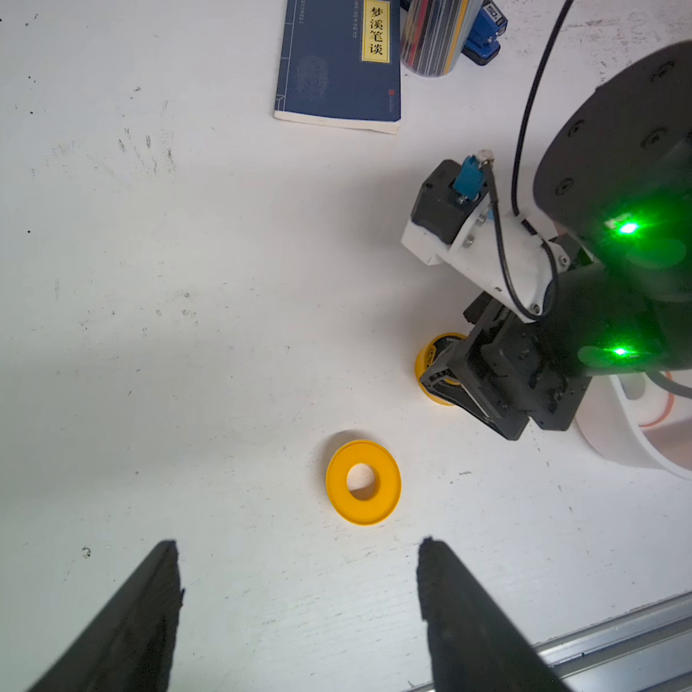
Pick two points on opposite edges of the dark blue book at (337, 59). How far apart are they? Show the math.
Actual size ≈ 12.7 cm
Edge pixels: (281, 52), (399, 67)
Size in pixels = √((399 − 281)² + (67 − 52)²) = 119 px
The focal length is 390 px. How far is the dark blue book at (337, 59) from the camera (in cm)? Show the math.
Distance from the camera = focal length × actual size / size in pixels = 390 × 12.7 / 119 = 41.6 cm
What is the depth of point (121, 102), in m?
0.390
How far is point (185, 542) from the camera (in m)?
0.281
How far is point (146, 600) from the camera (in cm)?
7.6
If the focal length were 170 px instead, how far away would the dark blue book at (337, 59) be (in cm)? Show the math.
Distance from the camera = focal length × actual size / size in pixels = 170 × 12.7 / 119 = 18.1 cm
